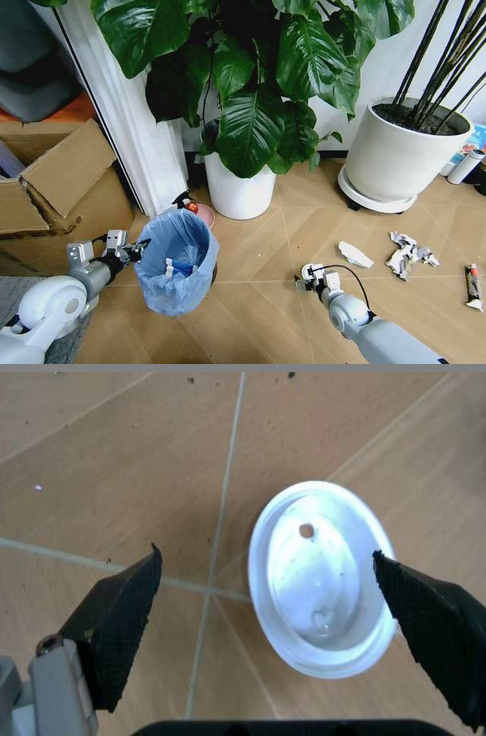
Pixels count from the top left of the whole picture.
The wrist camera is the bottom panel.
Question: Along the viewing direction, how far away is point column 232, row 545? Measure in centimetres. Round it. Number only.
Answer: 19

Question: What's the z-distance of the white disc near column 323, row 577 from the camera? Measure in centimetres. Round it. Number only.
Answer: 19

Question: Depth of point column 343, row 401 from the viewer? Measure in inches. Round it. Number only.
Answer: 9

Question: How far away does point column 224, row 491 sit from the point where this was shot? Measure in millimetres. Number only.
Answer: 202

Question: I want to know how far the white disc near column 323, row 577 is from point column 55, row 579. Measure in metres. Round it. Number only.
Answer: 0.19

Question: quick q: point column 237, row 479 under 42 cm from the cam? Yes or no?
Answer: Yes.

